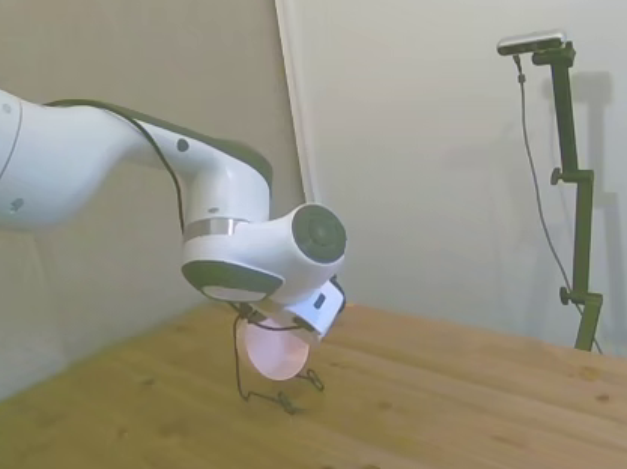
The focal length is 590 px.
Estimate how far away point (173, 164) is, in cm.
63.8
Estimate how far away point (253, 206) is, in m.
0.654
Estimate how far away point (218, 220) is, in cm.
63.0
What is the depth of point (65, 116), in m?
0.506
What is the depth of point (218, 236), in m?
0.622
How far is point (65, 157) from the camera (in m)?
0.482
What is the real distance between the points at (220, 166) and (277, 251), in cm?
12.0
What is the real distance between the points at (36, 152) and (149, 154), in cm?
15.1
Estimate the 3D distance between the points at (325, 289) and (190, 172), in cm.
23.3
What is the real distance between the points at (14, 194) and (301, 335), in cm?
45.6
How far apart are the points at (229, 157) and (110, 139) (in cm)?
15.1
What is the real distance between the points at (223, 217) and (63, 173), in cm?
18.5
